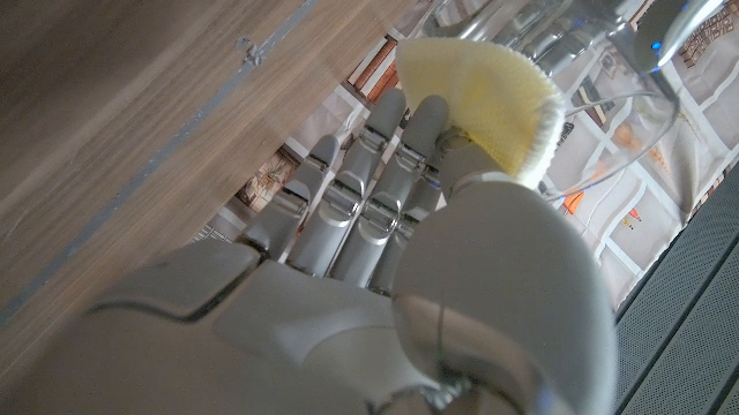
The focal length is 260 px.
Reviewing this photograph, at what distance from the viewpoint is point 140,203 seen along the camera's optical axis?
0.965 feet

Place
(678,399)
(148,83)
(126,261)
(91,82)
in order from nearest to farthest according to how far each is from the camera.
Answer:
(91,82) → (148,83) → (126,261) → (678,399)

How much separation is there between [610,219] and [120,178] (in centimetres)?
92.3

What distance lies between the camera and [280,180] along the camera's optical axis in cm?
54.2

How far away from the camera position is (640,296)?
1.25 m

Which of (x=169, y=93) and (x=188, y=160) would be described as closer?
(x=169, y=93)

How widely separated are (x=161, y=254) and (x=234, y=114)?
0.29 m

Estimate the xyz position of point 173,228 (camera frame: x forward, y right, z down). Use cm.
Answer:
(41.1, -32.1, 1.8)

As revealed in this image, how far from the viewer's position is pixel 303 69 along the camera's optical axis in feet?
1.24

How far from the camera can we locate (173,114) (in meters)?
0.24

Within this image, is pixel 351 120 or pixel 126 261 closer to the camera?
pixel 126 261

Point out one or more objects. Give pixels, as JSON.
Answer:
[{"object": "glass cup", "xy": [601, 69]}, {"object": "sponge", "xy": [485, 92]}]

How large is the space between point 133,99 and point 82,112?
0.03 metres

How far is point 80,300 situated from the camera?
0.34 metres

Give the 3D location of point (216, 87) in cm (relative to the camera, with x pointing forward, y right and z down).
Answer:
(25.9, -16.0, -12.2)

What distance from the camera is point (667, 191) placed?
652mm

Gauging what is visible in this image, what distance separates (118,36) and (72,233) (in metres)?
0.19

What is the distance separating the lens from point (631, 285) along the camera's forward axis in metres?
0.66
